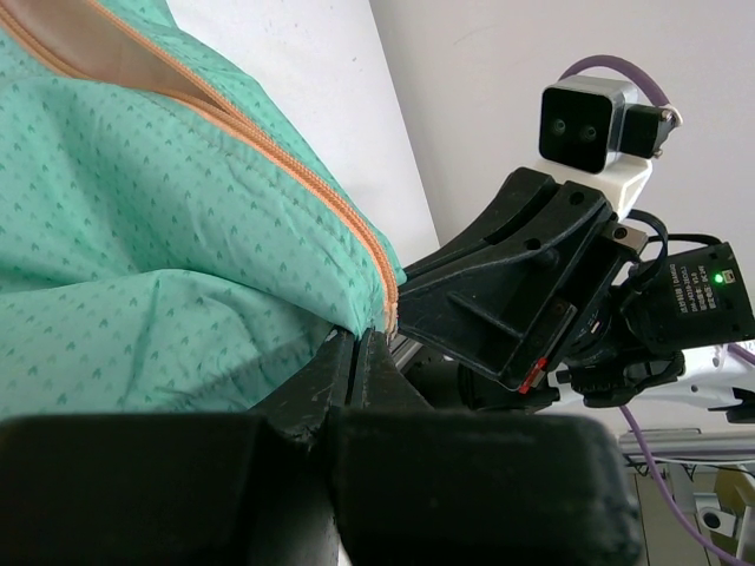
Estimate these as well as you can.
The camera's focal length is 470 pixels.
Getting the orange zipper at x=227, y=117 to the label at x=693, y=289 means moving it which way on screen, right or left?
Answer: right
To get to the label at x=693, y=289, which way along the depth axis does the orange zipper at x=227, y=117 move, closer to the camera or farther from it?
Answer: farther
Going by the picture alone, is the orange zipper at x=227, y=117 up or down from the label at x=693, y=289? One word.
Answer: up
